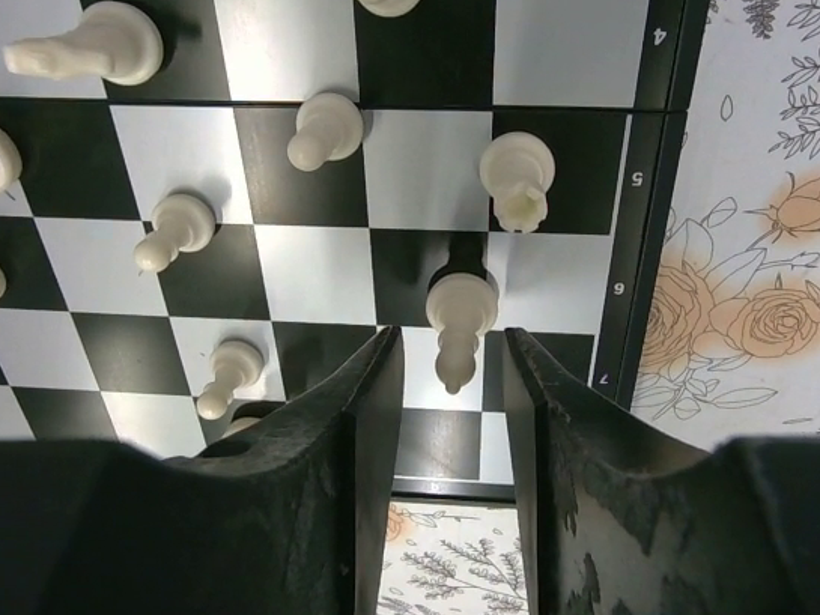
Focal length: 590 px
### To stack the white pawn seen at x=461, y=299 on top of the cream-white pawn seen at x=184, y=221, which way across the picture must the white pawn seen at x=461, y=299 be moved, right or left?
left

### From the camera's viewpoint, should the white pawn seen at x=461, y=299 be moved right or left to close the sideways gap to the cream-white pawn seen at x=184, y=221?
left

